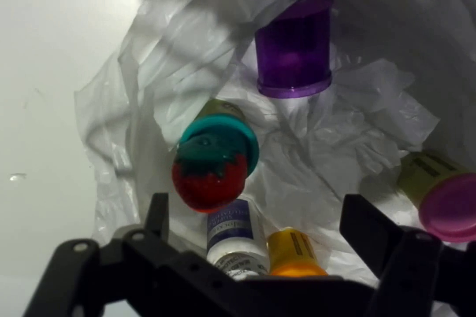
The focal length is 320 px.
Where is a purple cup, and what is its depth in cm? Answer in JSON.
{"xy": [293, 57], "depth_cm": 18.7}
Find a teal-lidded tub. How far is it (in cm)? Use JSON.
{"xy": [251, 141], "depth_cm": 19.5}
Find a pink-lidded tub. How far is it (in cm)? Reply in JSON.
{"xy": [449, 207], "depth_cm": 21.0}
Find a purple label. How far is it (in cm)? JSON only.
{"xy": [233, 229], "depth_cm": 23.7}
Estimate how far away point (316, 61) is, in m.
0.19
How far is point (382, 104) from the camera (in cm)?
20.6
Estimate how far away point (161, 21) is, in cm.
16.3
